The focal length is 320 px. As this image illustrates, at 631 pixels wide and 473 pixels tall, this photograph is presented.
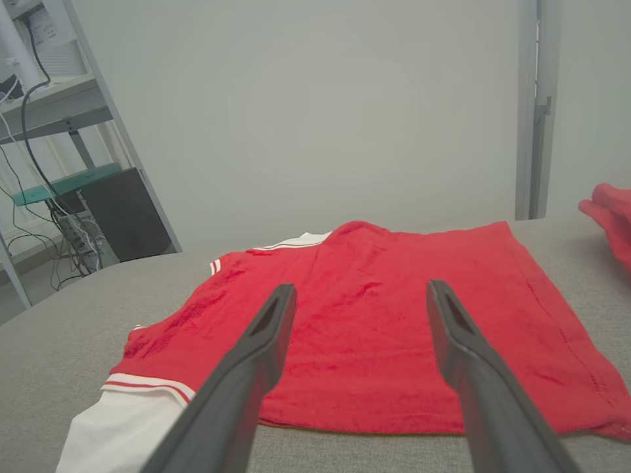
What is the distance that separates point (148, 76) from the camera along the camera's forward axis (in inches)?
33.13

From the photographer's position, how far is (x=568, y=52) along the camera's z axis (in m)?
0.556

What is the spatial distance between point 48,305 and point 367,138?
0.664 metres

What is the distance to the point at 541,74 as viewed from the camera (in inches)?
23.02

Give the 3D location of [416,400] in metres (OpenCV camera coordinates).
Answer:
(0.067, 0.111, 0.205)

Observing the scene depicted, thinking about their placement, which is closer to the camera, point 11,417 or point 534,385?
point 534,385

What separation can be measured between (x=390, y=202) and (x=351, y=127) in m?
0.192

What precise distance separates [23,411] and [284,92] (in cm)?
68.2

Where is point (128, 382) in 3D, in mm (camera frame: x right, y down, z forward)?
(-168, 133, 304)

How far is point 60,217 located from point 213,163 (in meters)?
1.109

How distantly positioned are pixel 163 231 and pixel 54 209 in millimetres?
535

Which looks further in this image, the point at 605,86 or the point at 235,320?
the point at 605,86

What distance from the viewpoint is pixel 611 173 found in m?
0.603

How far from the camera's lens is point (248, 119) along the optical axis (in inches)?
31.77

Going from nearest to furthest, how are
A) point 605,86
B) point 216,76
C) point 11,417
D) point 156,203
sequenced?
point 11,417 → point 605,86 → point 216,76 → point 156,203

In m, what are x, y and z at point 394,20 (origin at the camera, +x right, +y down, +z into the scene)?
(0.151, -0.411, 0.631)

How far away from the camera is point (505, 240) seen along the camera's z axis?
37.7 cm

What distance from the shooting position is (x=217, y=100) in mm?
812

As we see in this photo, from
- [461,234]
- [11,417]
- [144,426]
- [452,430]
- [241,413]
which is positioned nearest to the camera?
[241,413]

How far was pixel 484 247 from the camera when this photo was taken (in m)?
0.371

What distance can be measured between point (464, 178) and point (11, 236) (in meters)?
2.857

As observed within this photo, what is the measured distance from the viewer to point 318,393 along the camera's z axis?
0.768 ft

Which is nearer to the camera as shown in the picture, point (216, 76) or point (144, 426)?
point (144, 426)
